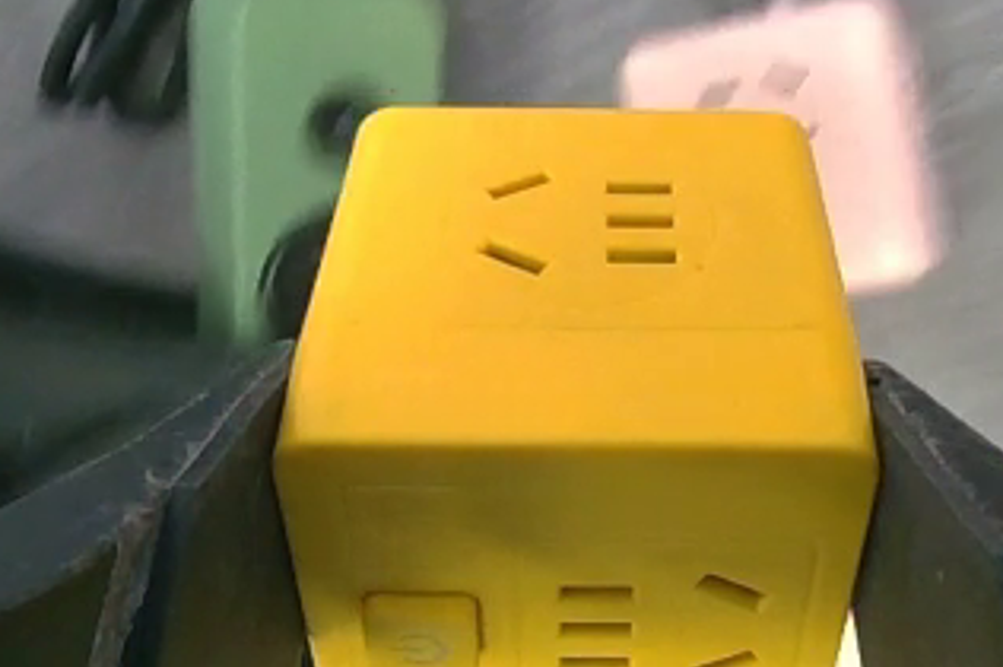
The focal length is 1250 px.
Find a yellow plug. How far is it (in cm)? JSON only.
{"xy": [576, 462], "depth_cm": 12.0}
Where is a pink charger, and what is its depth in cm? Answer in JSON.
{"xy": [830, 58], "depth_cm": 24.0}
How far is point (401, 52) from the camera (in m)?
0.266
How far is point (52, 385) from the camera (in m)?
0.227
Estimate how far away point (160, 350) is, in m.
0.236
